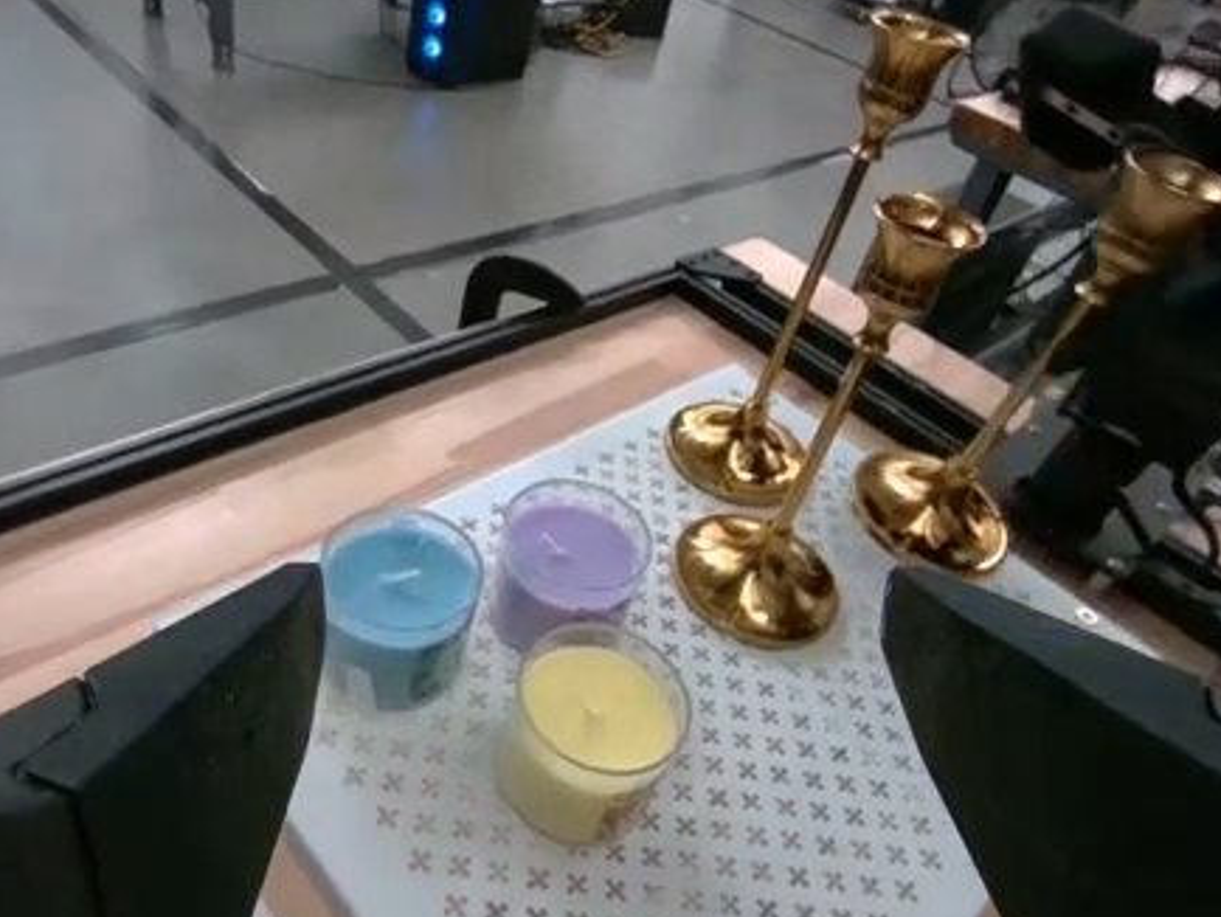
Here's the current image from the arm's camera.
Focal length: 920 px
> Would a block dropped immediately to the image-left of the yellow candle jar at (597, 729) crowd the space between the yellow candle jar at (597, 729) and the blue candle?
Yes.
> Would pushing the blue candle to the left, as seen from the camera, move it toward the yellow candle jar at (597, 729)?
No.
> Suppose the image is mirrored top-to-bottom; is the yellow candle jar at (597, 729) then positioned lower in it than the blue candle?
No.
